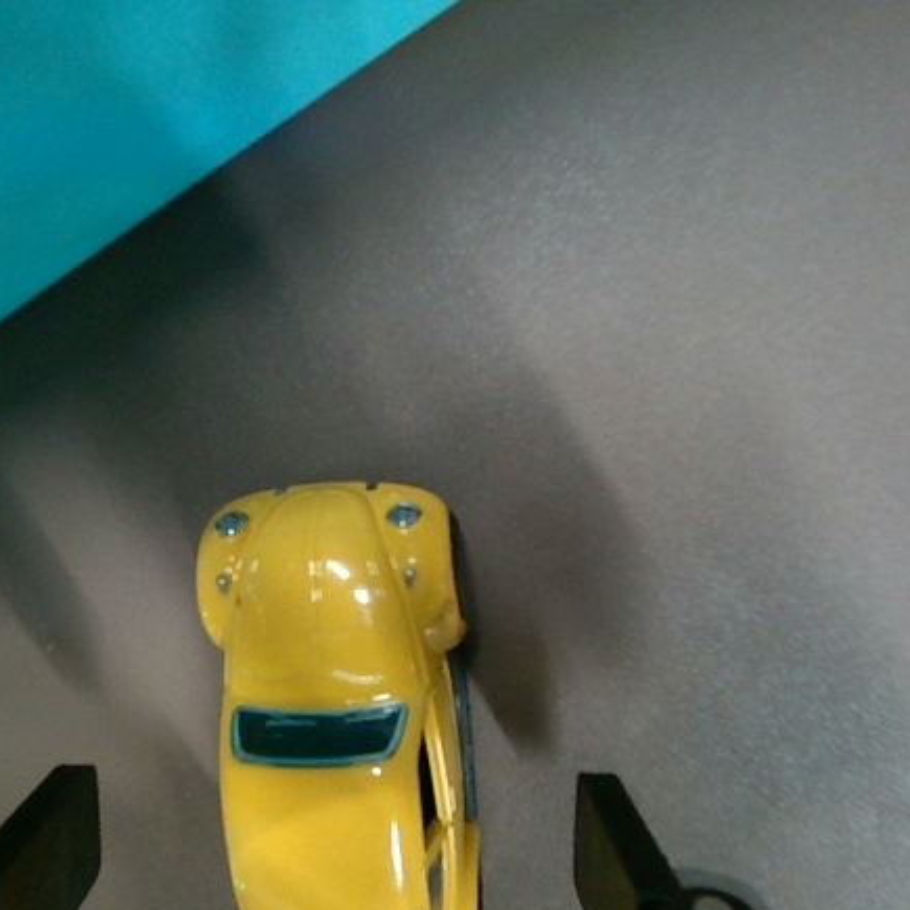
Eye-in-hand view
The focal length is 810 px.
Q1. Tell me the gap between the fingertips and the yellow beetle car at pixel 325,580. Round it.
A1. Approximately 6 cm.

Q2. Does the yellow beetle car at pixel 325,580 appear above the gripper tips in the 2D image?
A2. Yes.

